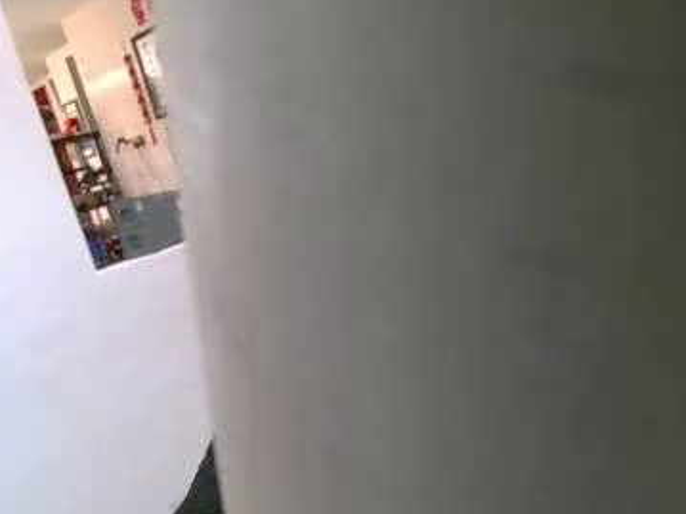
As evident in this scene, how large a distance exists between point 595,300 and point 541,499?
1.4cm

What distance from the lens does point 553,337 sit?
1.79 inches

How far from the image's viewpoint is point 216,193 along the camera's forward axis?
0.176 feet

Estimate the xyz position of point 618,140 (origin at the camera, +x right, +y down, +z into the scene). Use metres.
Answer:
(0.015, -0.006, 0.042)

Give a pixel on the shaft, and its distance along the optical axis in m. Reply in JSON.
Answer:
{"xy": [574, 354], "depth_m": 0.045}

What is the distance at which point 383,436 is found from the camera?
1.99 inches

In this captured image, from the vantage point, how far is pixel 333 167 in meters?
0.047

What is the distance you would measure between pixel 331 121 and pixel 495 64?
0.010 m

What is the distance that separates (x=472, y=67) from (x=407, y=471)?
0.085 ft

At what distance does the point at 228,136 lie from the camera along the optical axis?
0.051 m

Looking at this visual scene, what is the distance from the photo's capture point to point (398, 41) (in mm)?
44

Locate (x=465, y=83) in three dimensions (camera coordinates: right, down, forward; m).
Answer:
(0.007, -0.010, 0.043)

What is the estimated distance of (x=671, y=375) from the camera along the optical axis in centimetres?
4.5

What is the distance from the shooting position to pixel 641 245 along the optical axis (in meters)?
0.043
